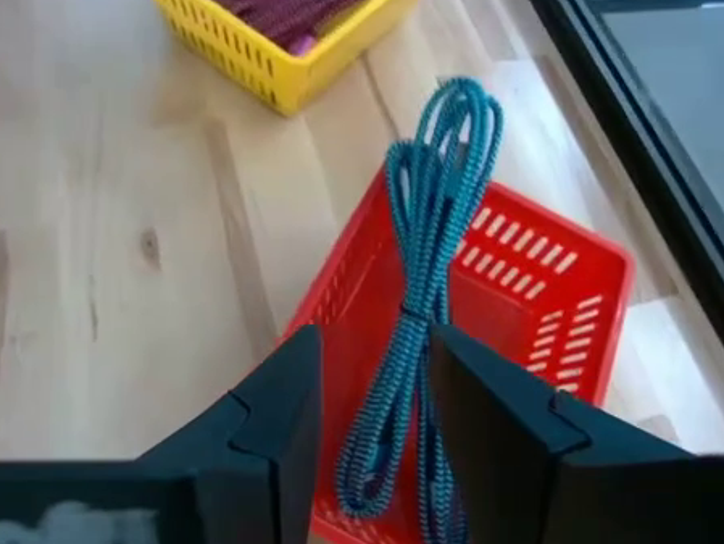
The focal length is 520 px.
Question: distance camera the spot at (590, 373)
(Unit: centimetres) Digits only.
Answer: 20.0

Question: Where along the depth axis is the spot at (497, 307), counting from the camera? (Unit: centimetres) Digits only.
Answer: 26.0

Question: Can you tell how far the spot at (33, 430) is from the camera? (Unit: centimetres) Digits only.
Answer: 19.9

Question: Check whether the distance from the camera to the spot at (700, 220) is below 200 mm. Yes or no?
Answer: no

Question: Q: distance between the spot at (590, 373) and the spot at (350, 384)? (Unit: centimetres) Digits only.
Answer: 9.6

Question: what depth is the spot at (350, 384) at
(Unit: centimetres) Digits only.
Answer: 23.0

